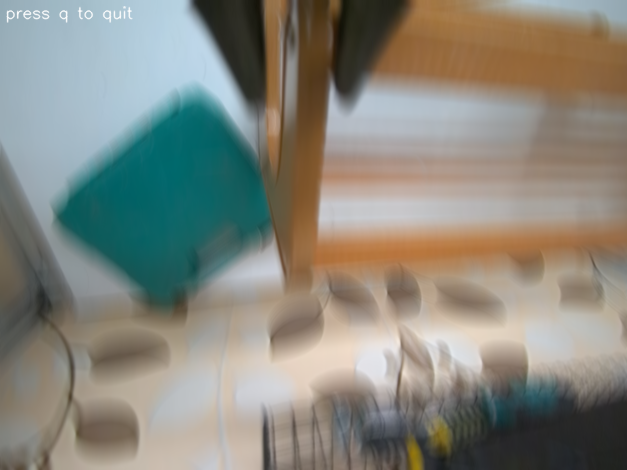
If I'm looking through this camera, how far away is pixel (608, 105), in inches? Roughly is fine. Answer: About 6 inches.
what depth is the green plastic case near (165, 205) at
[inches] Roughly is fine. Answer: About 13 inches.
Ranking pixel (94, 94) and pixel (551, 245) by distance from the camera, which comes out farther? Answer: Pixel (94, 94).
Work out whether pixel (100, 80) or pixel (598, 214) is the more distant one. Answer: Pixel (100, 80).
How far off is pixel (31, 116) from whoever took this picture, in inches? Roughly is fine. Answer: About 12 inches.
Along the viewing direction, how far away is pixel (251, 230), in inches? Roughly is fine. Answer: About 15 inches.
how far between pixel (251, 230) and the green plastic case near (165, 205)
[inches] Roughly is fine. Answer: About 4 inches.
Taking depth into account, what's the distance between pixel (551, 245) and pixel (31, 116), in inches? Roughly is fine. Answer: About 21 inches.
